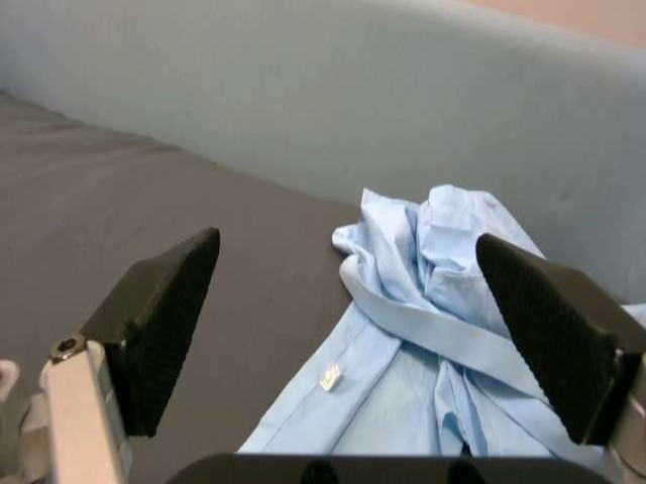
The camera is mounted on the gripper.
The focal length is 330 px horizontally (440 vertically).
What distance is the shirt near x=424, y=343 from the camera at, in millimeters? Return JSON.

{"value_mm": 405}

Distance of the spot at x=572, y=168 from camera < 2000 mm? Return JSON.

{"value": true}

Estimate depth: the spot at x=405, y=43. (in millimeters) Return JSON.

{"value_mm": 678}

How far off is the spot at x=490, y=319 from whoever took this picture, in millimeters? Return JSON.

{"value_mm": 385}

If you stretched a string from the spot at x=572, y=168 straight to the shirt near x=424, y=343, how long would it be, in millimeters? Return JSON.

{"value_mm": 552}

